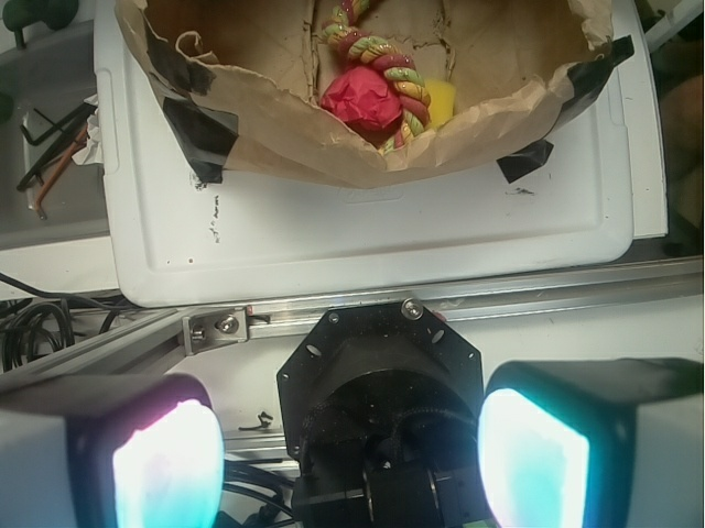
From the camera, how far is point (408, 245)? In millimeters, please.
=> Approx. 271 mm.
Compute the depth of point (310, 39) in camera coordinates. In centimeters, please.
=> Approx. 26.4 cm.
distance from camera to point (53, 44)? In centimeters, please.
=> Approx. 30.1 cm.
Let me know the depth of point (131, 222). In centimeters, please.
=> Approx. 28.5 cm.
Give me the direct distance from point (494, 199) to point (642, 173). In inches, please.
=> Approx. 4.8 in.
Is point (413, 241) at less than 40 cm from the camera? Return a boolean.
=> True
